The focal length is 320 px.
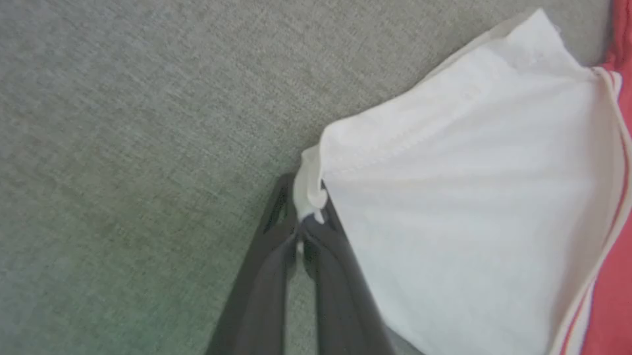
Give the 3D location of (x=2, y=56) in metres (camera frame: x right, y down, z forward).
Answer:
(-0.087, -0.034, 0.078)

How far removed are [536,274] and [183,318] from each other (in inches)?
5.66

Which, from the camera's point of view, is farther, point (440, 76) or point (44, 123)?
point (440, 76)

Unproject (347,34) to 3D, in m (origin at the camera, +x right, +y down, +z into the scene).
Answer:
(0.011, -0.051, 0.114)

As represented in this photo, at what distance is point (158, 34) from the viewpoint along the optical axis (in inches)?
3.60

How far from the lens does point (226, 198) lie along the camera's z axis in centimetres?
9.7

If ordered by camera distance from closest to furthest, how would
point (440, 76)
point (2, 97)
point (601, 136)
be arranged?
point (2, 97) → point (440, 76) → point (601, 136)

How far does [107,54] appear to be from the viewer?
87mm

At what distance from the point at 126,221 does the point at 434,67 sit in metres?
0.121

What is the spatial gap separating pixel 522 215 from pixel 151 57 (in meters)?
0.156

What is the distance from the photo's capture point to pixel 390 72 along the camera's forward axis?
0.389 ft

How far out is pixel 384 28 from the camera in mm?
119

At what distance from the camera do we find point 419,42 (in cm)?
12.4

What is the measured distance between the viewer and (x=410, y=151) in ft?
0.410

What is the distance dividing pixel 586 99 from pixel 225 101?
16.7 cm

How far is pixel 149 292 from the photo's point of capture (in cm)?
9.1

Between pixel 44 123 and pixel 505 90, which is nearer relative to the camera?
pixel 44 123

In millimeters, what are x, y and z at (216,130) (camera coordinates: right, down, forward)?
(-31, -15, 97)

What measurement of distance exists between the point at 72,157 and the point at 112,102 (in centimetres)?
1.9

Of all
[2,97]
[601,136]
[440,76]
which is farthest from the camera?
[601,136]

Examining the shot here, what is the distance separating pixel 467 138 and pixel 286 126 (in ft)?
0.253

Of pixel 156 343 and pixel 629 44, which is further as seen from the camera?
pixel 629 44

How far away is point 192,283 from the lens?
3.72 inches
